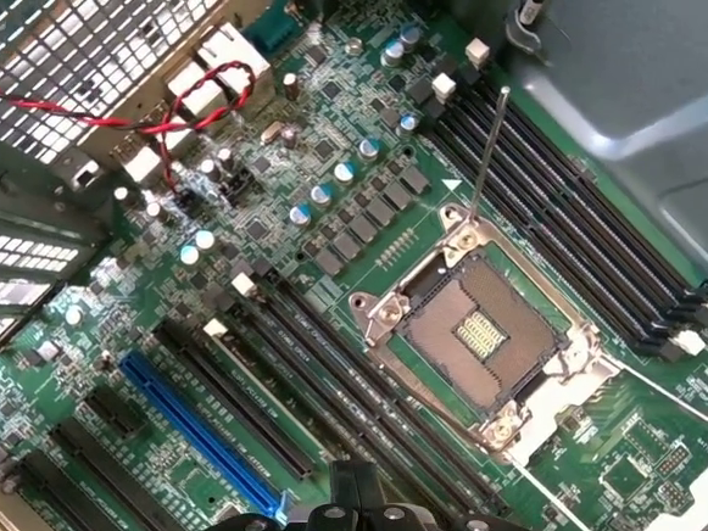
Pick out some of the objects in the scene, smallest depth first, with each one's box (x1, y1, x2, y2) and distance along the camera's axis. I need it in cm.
silver cylindrical capacitor: [200, 158, 222, 183], 19.9 cm
silver cylindrical capacitor: [217, 147, 235, 173], 19.9 cm
silver cylindrical capacitor: [283, 73, 300, 101], 19.9 cm
black RAM slot: [84, 386, 145, 438], 19.9 cm
blue PCIe slot: [119, 351, 280, 518], 20.0 cm
black PCIe slot: [154, 320, 313, 480], 20.0 cm
silver cylindrical capacitor: [358, 138, 380, 162], 20.3 cm
silver cylindrical capacitor: [398, 24, 422, 54], 20.4 cm
silver cylindrical capacitor: [380, 40, 405, 67], 20.4 cm
black PCIe slot: [232, 306, 458, 524], 20.6 cm
black PCIe slot: [478, 82, 707, 309], 20.8 cm
black PCIe slot: [447, 114, 669, 342], 20.8 cm

